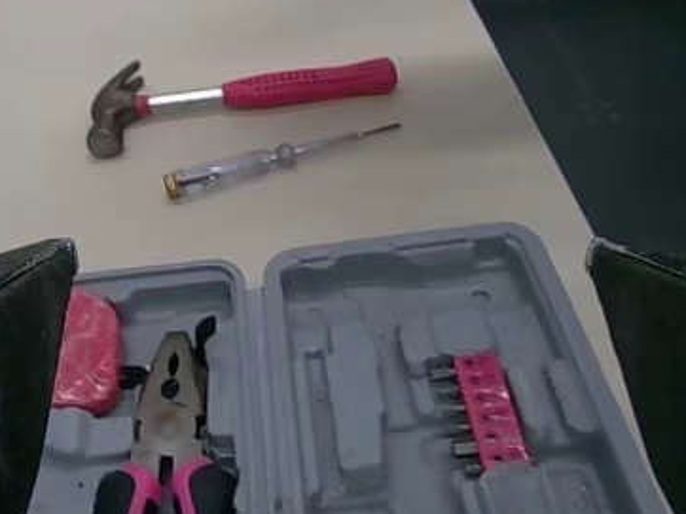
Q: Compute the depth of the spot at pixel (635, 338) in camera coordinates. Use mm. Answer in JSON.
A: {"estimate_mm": 94}
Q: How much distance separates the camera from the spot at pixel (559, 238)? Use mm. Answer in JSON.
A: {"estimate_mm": 340}
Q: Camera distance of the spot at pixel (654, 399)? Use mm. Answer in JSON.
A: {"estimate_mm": 90}
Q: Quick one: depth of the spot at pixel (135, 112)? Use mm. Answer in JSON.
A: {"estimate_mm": 420}
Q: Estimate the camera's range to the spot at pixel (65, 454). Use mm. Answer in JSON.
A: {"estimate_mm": 274}
